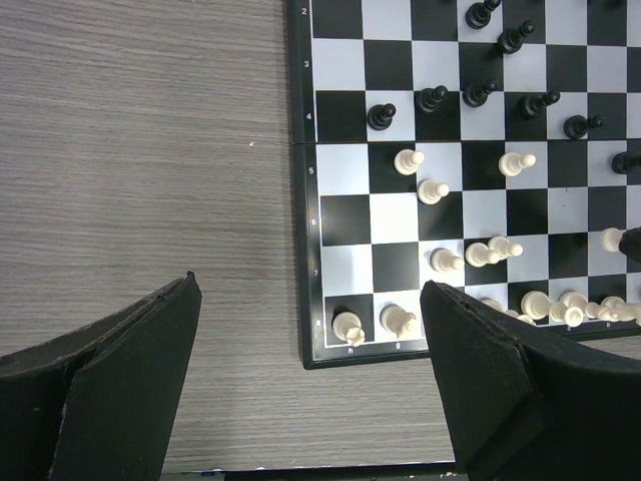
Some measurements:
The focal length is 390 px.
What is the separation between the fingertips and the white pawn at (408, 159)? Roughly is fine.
125 mm
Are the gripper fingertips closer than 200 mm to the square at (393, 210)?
Yes
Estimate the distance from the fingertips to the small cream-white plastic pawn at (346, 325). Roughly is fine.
97 mm
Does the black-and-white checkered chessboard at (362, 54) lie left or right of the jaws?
Right
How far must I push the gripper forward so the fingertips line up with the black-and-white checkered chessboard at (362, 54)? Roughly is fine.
162 mm
